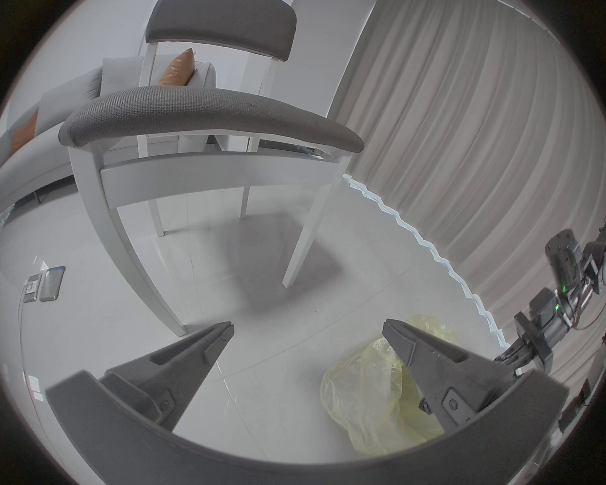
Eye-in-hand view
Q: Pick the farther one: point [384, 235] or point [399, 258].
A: point [384, 235]
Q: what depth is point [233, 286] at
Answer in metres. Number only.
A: 0.455
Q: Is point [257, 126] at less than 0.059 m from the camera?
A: No.
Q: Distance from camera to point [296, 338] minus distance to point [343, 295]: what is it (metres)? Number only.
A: -0.155
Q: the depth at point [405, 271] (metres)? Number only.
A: 0.789
